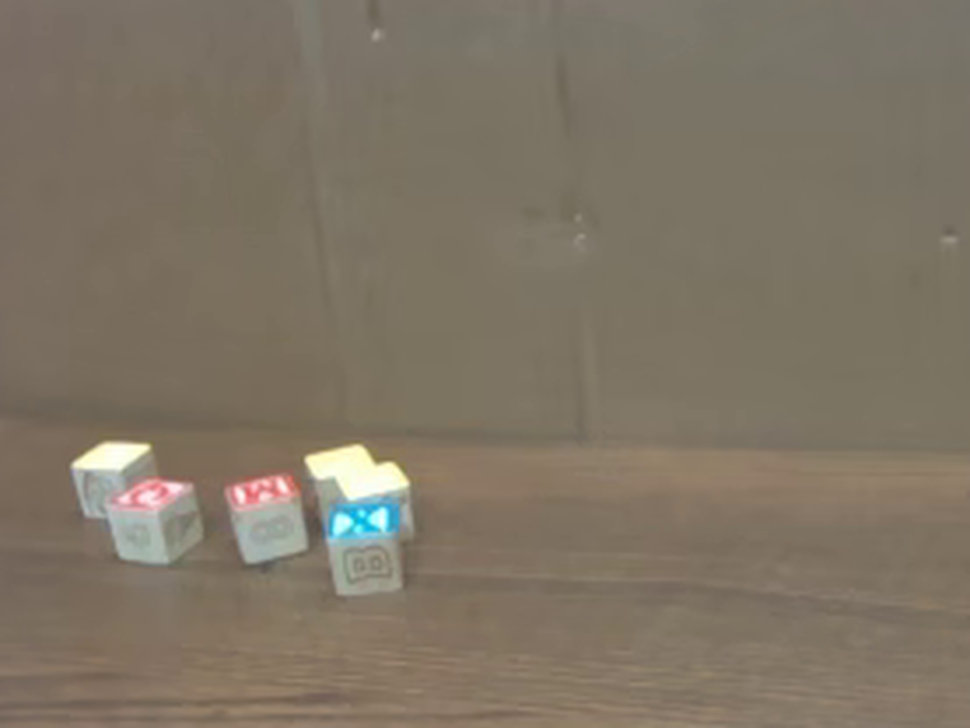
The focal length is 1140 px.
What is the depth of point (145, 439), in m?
0.703
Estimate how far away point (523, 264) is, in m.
0.627
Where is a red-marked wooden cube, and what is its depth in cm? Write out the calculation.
Location: (152, 512)
Opposite edges: (112, 533), (196, 512)
Size in pixels = sqrt((196 - 112)^2 + (533 - 512)^2) = 87 px
Actual size: about 4.0 cm
Distance from the camera = focal length * actual size / size in pixels = 1140 * 4.0 / 87 = 52.4 cm
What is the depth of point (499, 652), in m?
0.464
